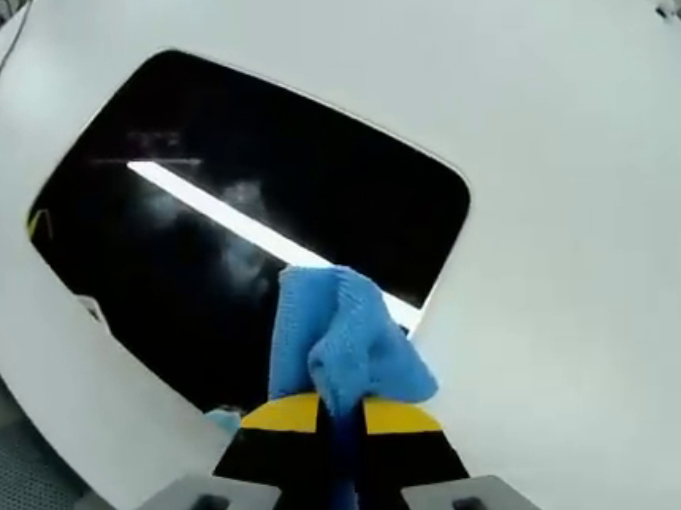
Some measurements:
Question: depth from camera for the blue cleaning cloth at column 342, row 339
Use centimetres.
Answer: 10.3 centimetres.

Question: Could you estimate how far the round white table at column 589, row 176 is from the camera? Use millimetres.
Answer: 169 millimetres.

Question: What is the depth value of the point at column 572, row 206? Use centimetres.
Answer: 16.3 centimetres.

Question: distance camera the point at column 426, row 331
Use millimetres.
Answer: 143 millimetres.

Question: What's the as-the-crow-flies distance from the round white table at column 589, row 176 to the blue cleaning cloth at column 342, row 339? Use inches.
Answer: 7.5 inches.

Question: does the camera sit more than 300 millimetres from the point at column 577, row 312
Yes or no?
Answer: No.

